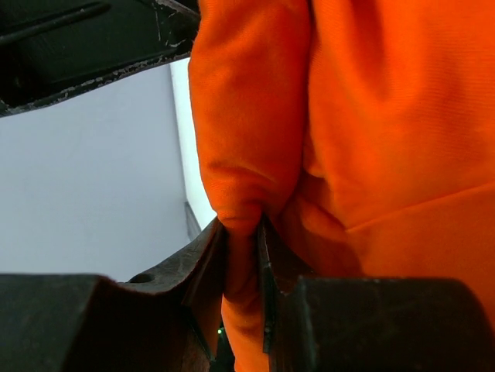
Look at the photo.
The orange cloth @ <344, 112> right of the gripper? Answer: yes
